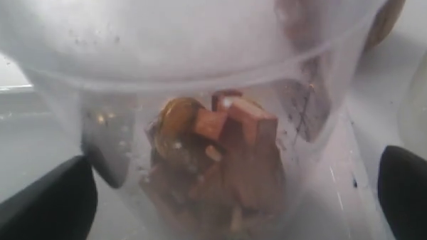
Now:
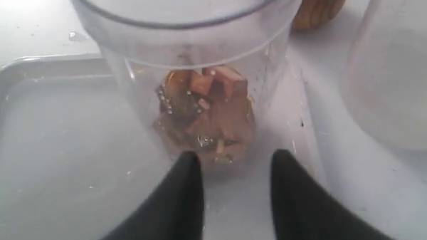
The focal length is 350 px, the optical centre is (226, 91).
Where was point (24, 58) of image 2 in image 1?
out of view
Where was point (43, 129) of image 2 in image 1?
out of view
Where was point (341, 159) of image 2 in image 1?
hidden
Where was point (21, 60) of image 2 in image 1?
out of view
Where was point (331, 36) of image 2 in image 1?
[381, 64]
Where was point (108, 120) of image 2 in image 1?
hidden
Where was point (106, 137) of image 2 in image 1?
hidden
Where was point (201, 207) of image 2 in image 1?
on the gripper
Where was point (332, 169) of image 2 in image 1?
out of view
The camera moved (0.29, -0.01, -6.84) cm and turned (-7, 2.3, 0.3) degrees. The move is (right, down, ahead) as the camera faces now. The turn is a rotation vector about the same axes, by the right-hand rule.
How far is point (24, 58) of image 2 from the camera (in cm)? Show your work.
Same point in image 1: out of view, so can't triangulate
Estimated depth ≈ 27.7 cm
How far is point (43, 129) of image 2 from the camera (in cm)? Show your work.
Same point in image 1: out of view, so can't triangulate
Estimated depth ≈ 25.0 cm
